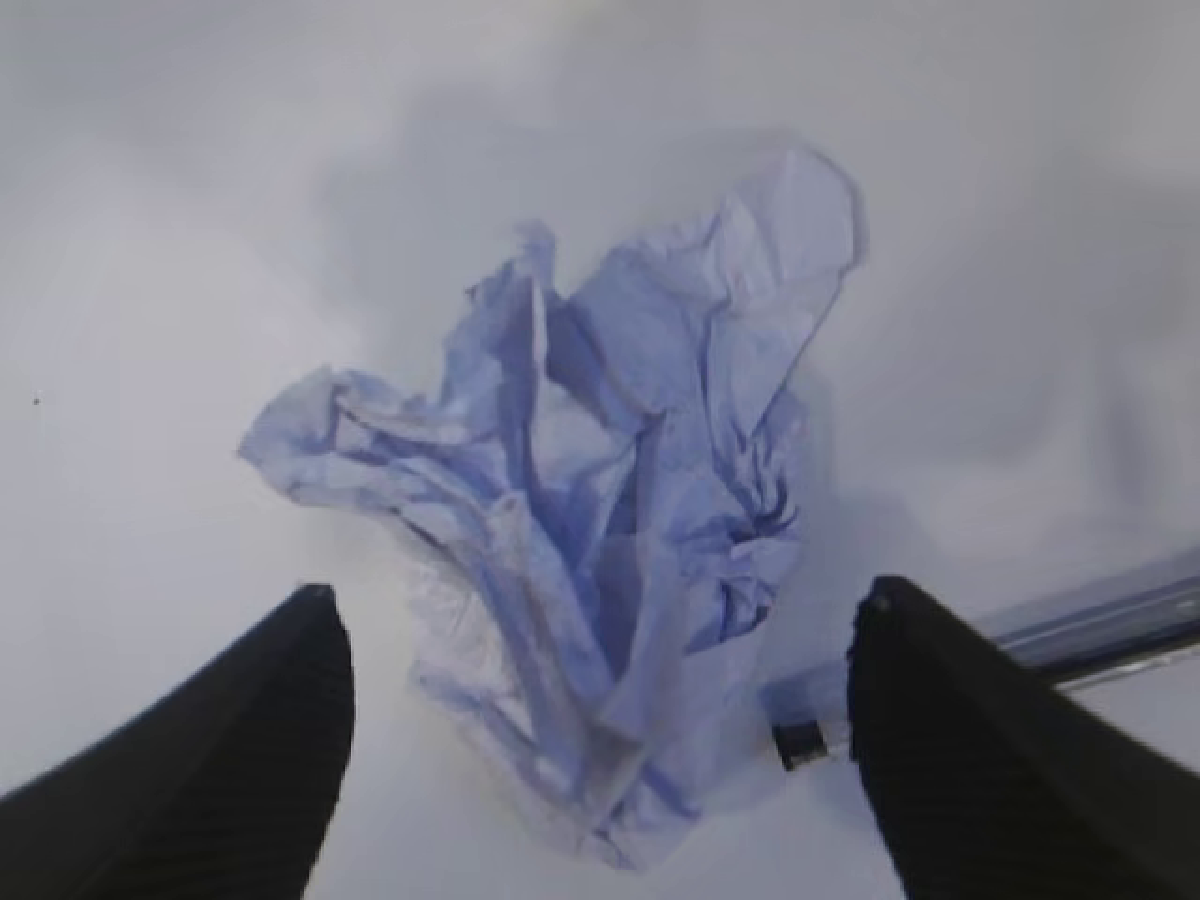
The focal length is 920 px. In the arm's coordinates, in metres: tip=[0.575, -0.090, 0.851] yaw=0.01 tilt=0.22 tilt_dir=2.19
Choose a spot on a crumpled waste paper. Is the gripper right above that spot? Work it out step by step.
Crumpled waste paper: at (600, 544)
Spot straight below the gripper: (595, 607)
Error right in the picture ≈ 0.001 m
Error up in the picture ≈ 0.007 m
Picture right, in the arm's axes = (cos(yaw), sin(yaw)) = (cos(0.01), sin(0.01)) = (1.000, 0.010)
Picture up, in the arm's axes = (-sin(yaw), cos(yaw)) = (-0.010, 1.000)
Move = error right · picture right + error up · picture up = 0.001 · (1.000, 0.010) + 0.007 · (-0.010, 1.000) = (0.001, 0.007) m
Goal = tip + move = (0.575, -0.090) + (0.001, 0.007) = (0.576, -0.083) m
Distance to move = √(0.001² + 0.007²) = 0.007 m
Lined up (within 0.02 m)? 0.007 < 0.02, so yes
